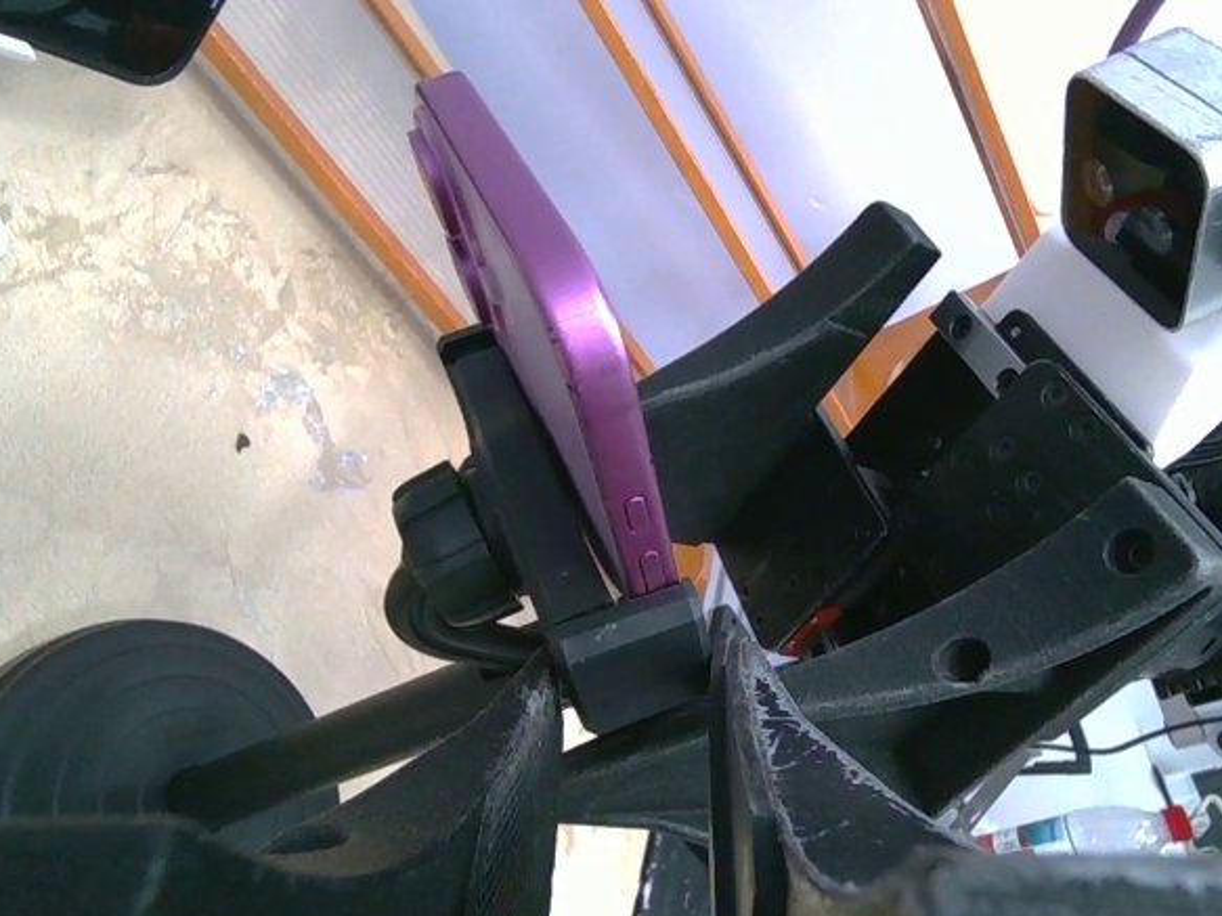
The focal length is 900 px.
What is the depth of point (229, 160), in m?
0.381
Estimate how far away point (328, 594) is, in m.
0.340
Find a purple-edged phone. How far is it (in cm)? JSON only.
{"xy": [529, 277], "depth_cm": 10.3}
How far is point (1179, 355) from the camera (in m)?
0.175
